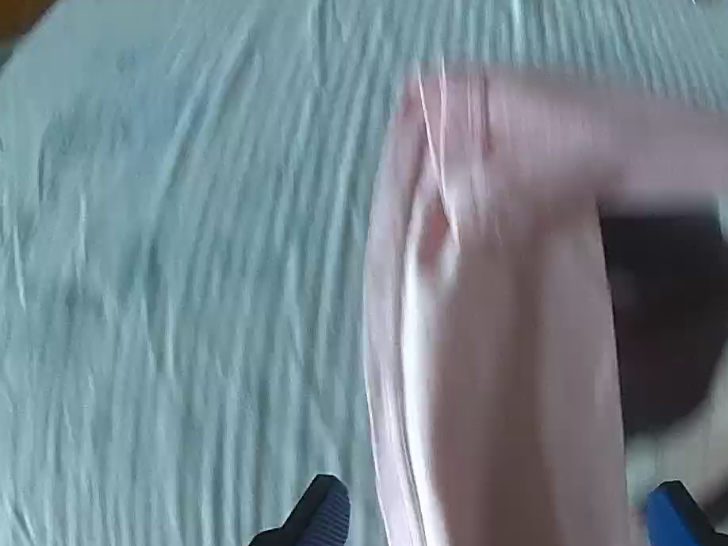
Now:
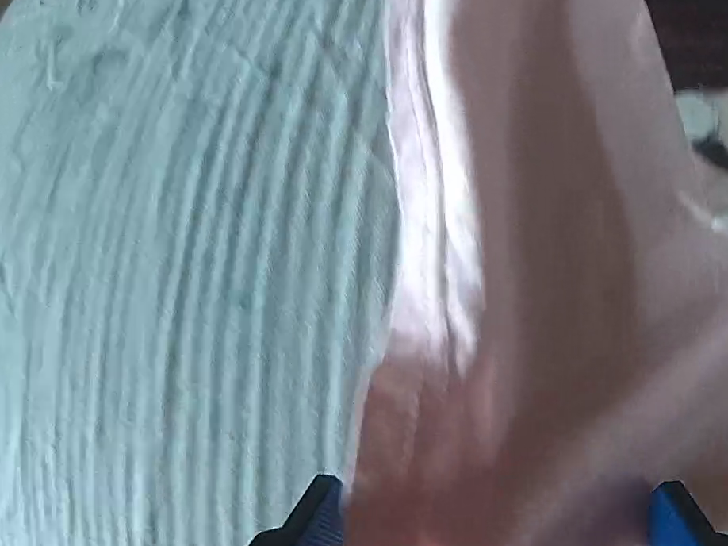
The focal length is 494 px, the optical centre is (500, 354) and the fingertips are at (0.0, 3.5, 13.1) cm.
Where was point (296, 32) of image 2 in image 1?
[278, 352]
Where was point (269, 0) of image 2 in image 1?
[243, 288]
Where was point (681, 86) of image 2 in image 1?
[632, 431]
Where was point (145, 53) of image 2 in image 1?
[121, 316]
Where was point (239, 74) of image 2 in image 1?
[228, 397]
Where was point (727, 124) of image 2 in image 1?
[668, 466]
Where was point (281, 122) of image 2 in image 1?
[280, 478]
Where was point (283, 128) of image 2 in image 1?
[283, 486]
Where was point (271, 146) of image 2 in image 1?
[275, 496]
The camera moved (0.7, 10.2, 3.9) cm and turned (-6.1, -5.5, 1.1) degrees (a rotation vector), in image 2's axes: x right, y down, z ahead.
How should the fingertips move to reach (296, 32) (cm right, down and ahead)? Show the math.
Match in image 1: (278, 352)
Lens distortion: too large to triangulate
Estimated depth ≈ 14.5 cm
Right of the camera ≈ -7.7 cm
Down from the camera ≈ -12.1 cm
Offset = (right, down, depth) - fingertips = (-7.7, -12.1, 14.5) - (0.0, 3.5, 13.1) = (-7.7, -15.6, 1.4) cm
Between the fingers? no
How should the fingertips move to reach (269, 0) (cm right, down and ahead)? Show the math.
Match in image 1: (243, 288)
Lens distortion: too large to triangulate
Estimated depth ≈ 14.9 cm
Right of the camera ≈ -9.7 cm
Down from the camera ≈ -14.8 cm
Offset = (right, down, depth) - fingertips = (-9.7, -14.8, 14.9) - (0.0, 3.5, 13.1) = (-9.7, -18.3, 1.8) cm
Between the fingers? no
